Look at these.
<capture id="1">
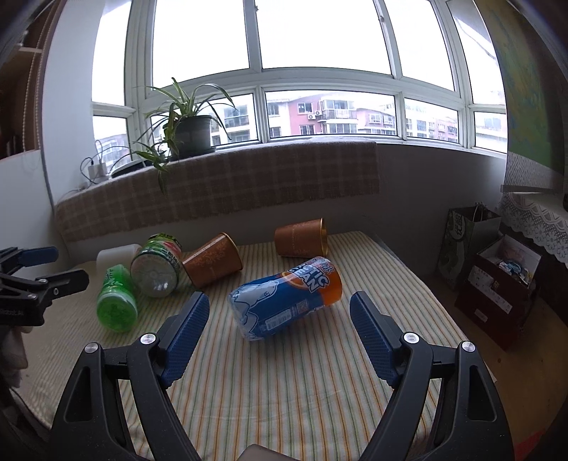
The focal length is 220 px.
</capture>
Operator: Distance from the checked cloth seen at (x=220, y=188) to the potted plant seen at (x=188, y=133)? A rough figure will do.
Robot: Straight line: 216 mm.
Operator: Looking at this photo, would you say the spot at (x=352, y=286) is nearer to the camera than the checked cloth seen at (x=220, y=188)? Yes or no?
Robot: Yes
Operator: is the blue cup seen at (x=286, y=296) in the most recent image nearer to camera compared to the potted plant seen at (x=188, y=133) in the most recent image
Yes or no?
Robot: Yes
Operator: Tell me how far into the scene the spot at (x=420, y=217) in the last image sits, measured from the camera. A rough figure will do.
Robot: The depth is 526 mm.
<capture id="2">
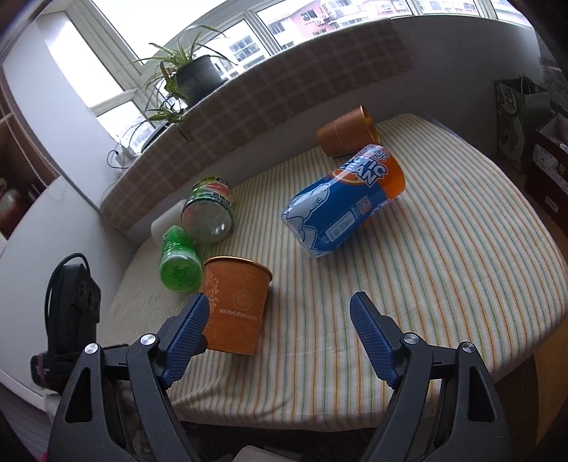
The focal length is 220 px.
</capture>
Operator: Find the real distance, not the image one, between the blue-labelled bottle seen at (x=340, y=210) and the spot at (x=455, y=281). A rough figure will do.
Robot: It comes to 120 mm.
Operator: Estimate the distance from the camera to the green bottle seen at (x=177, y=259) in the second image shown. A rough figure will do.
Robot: Somewhere near 270 mm.
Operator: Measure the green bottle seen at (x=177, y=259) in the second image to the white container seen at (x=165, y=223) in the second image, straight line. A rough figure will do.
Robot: About 140 mm apart.
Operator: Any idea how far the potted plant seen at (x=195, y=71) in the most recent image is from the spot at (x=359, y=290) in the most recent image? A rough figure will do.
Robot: Best guess: 581 mm.
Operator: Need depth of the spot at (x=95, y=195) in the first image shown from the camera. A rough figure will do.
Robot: I'd estimate 406 mm.
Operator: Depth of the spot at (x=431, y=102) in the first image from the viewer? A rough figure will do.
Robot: That's 1024 mm.
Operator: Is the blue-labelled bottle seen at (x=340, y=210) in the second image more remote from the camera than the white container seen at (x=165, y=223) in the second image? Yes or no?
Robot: No
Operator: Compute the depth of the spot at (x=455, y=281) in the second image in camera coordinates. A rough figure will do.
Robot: The depth is 132 mm.
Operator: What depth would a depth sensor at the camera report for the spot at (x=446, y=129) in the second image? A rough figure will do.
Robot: The spot at (x=446, y=129) in the second image sits about 234 mm away.
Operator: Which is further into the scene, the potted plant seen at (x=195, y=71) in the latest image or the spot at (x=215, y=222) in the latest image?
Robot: It would be the potted plant seen at (x=195, y=71) in the latest image.
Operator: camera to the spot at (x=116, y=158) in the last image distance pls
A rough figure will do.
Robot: 604 mm or so.
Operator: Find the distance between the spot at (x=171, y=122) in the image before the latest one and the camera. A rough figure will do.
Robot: Somewhere near 392 mm.
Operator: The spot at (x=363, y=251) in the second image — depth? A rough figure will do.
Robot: Depth: 201 mm.
